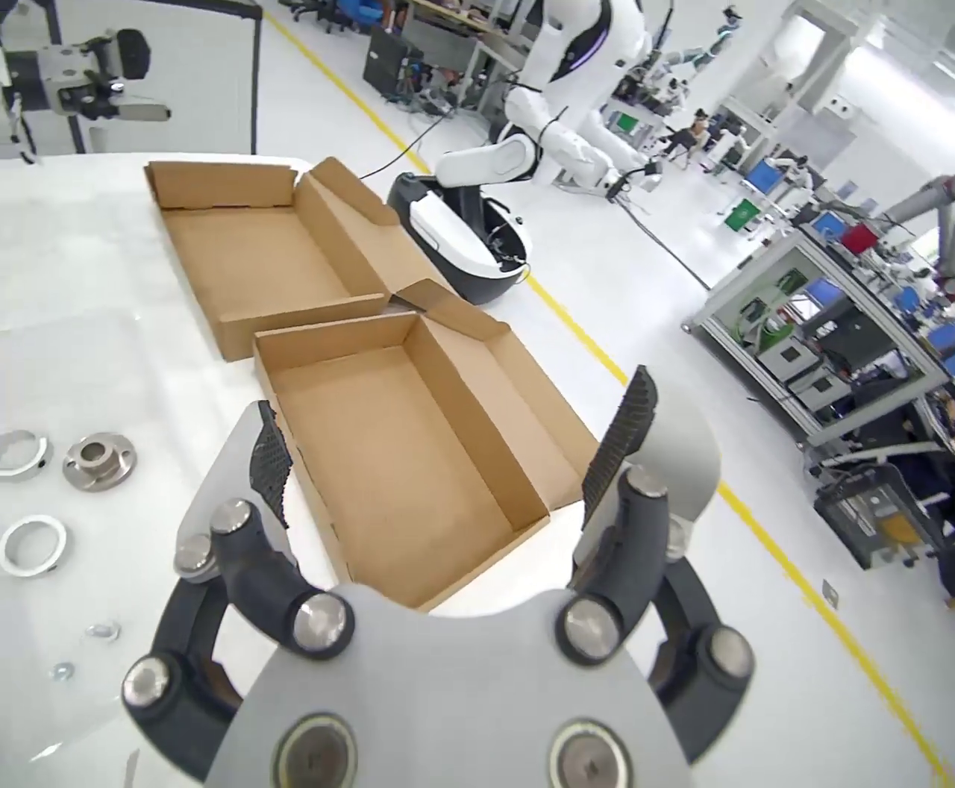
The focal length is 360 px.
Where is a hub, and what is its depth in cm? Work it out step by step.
Position in the image: (99, 461)
Edges: (86, 436), (112, 488)
Apparent size = sqrt((112 - 86)^2 + (488 - 436)^2) = 58 px
Actual size: about 5.1 cm
Distance = focal length * actual size / apparent size = 360 * 5.1 / 58 = 31.7 cm
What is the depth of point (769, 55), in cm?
336.3
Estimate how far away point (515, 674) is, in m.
0.052
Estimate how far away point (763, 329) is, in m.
2.499
